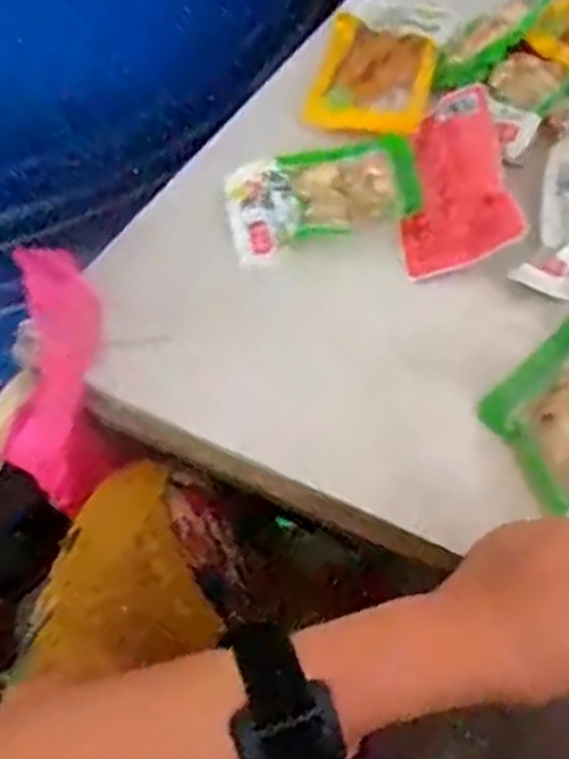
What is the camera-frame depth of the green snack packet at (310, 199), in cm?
55.9
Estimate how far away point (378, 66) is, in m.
0.619
